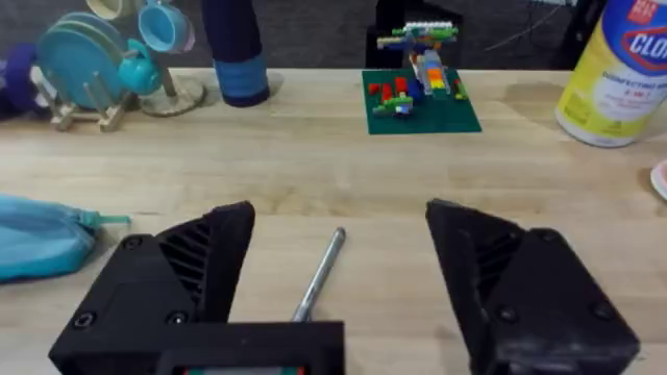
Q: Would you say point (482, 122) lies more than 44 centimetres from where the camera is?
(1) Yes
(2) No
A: 1
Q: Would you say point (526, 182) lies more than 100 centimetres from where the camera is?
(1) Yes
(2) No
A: 2
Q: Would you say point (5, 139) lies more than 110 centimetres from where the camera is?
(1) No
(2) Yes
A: 1
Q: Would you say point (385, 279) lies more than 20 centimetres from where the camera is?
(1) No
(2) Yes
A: 2
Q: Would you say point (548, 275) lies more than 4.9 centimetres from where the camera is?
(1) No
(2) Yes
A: 2
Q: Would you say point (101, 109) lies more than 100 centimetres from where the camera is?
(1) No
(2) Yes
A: 1
